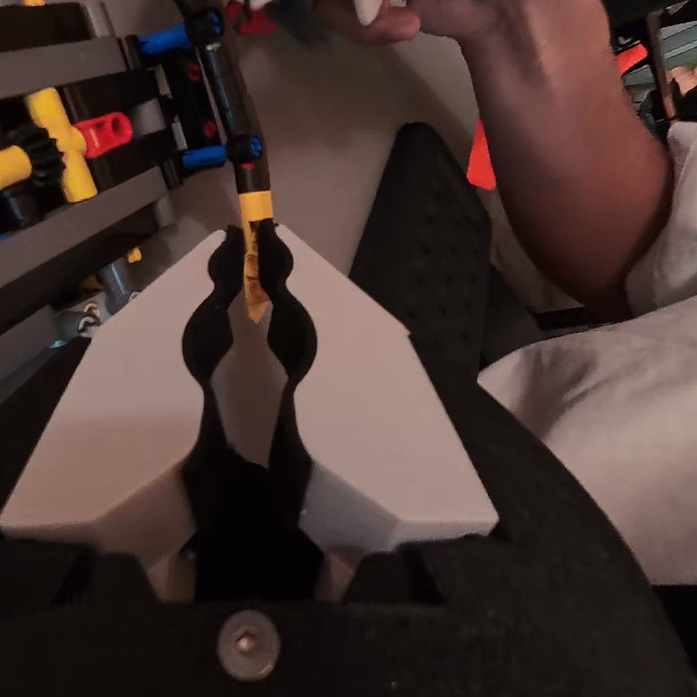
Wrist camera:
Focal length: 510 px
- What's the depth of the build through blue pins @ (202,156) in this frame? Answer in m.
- Its depth is about 0.131 m.
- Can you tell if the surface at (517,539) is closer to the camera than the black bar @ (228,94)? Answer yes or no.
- Yes.
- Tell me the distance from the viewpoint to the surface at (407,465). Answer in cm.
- About 7.7 cm.
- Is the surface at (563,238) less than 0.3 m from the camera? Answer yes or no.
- No.
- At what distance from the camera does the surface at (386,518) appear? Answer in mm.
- About 70 mm.
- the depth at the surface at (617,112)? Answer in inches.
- Its depth is about 12.0 in.
